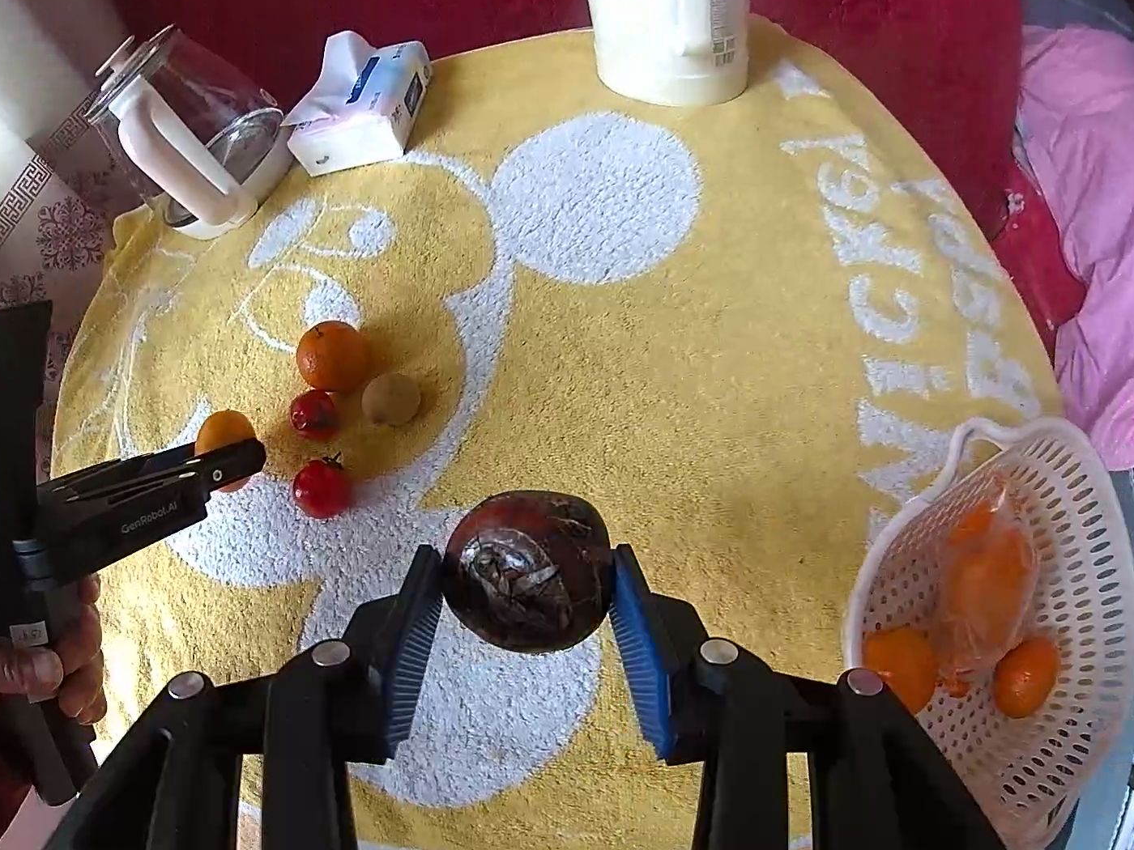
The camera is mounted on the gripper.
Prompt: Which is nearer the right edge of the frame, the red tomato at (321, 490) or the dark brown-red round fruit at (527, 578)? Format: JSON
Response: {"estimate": "the dark brown-red round fruit"}

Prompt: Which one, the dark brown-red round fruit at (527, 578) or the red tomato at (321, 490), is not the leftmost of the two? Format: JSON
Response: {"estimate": "the dark brown-red round fruit"}

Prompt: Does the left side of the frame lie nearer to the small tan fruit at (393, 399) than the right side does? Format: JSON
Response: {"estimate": "yes"}

